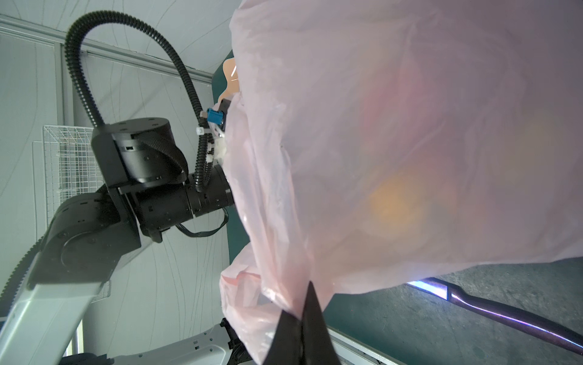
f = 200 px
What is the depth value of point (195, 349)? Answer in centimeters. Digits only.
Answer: 37.7
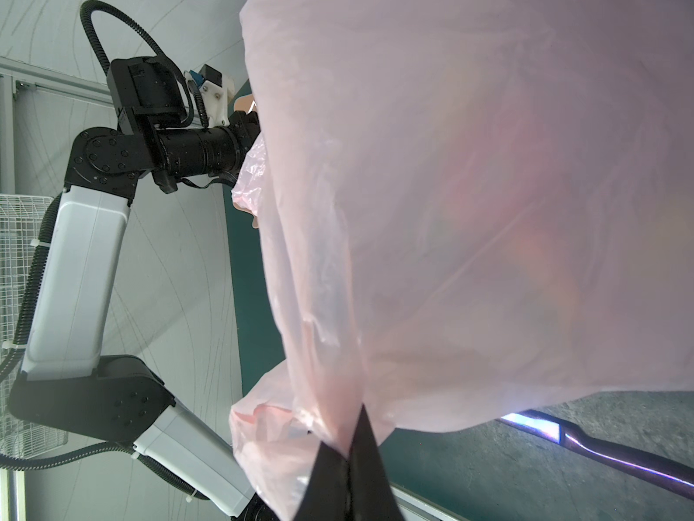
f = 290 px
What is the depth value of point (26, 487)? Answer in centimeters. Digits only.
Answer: 48.4
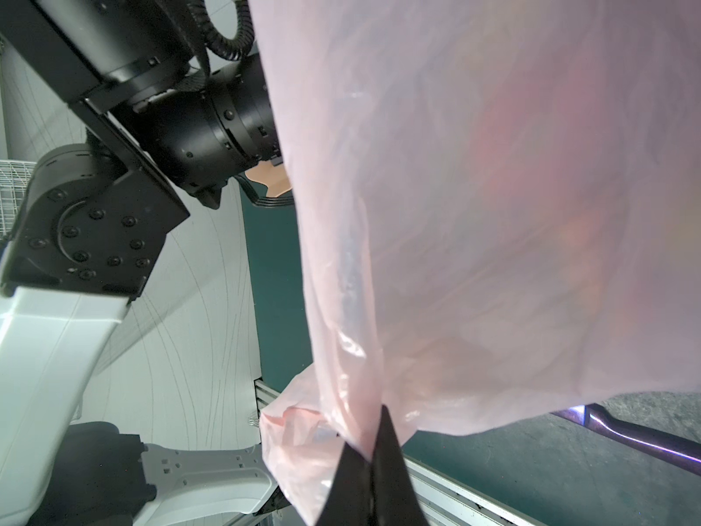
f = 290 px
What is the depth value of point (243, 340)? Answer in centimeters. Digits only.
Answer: 73.5
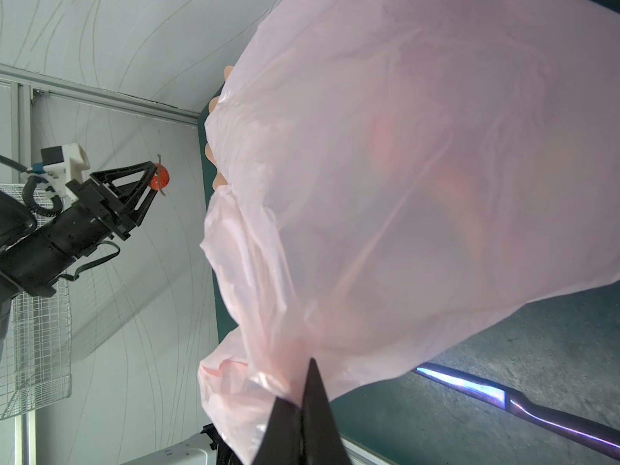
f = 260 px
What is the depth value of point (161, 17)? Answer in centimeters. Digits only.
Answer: 49.1
